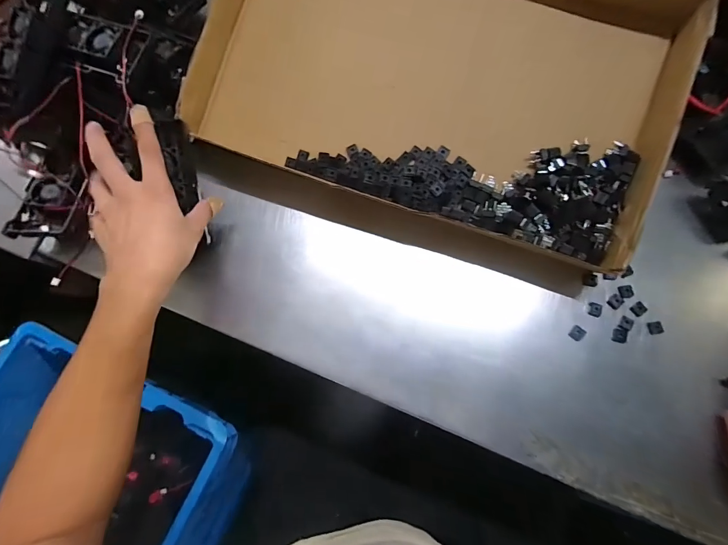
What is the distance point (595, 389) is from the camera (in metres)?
0.386

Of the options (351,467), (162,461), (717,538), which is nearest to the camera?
(717,538)

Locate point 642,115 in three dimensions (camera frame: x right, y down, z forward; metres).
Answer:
(0.313, -0.177, 0.412)

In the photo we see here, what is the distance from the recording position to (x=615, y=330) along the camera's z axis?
398 millimetres

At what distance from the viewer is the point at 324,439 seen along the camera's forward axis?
630mm

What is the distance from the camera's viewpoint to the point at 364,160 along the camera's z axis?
1.446 ft

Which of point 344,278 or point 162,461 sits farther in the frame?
point 162,461

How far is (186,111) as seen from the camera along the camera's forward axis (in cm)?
42.9

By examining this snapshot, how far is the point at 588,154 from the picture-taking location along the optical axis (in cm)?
41.6

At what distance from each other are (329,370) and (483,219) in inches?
9.54

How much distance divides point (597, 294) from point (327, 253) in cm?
31.0

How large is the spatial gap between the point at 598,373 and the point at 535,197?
0.660 ft

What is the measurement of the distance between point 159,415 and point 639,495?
802 mm

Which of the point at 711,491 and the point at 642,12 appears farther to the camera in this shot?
the point at 642,12

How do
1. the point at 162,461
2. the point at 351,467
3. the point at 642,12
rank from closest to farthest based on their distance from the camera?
the point at 642,12 < the point at 351,467 < the point at 162,461

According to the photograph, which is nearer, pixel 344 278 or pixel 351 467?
pixel 344 278

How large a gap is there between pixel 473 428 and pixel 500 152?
369 millimetres

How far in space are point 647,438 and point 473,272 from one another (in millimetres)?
243

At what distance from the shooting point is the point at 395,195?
432 millimetres

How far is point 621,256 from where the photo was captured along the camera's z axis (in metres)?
0.373

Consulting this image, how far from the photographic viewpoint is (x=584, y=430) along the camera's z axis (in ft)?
1.241

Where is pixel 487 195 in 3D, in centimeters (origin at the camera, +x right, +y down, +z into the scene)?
(14.2, -8.8, 42.1)

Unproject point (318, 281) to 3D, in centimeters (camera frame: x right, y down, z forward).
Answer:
(-5.4, 1.1, 43.6)
